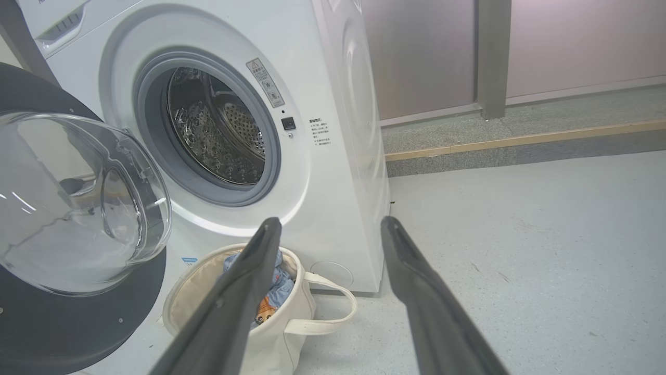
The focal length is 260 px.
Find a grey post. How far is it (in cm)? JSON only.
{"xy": [491, 51], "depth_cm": 102.3}
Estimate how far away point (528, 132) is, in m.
0.97
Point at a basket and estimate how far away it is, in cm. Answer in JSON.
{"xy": [291, 333], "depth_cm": 44.3}
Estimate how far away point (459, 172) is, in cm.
106.2
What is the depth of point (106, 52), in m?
0.46
